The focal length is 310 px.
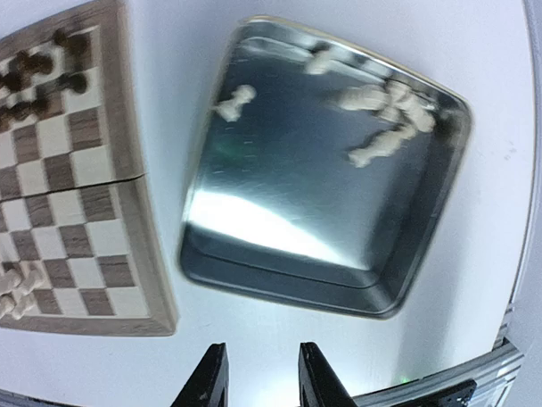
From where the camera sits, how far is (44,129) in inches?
7.53

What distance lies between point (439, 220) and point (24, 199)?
33.7 cm

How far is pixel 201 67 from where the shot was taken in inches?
8.47

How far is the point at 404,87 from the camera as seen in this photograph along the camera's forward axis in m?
0.210

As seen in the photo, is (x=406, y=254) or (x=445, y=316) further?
(x=445, y=316)

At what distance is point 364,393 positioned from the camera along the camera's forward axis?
12.87 inches

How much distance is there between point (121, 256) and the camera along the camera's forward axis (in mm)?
225

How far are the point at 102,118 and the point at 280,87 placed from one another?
0.135 metres

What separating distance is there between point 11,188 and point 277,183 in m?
0.235

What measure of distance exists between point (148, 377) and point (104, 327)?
9.7 centimetres

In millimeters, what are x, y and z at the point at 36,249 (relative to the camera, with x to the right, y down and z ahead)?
(-208, 42, 216)

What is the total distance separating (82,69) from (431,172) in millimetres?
286

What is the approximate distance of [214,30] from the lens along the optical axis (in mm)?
208

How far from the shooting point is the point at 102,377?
0.290 meters

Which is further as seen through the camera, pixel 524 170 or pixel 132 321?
pixel 524 170

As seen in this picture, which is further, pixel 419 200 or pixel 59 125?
pixel 419 200

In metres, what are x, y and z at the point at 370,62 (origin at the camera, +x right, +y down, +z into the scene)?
(0.073, -0.102, 0.199)

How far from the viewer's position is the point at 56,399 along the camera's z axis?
0.300m

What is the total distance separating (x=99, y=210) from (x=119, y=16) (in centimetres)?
14.8

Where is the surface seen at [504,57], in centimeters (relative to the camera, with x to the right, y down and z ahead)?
(24.2, -15.0, 22.9)

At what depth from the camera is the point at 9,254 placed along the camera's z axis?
0.215 metres
